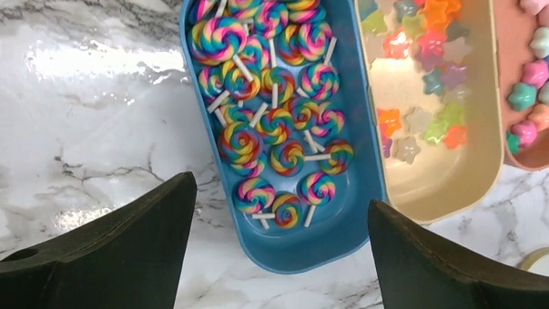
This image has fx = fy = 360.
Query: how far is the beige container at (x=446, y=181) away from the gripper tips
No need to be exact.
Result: 8 in
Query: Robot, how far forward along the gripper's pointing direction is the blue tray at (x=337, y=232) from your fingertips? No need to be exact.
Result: 2 in
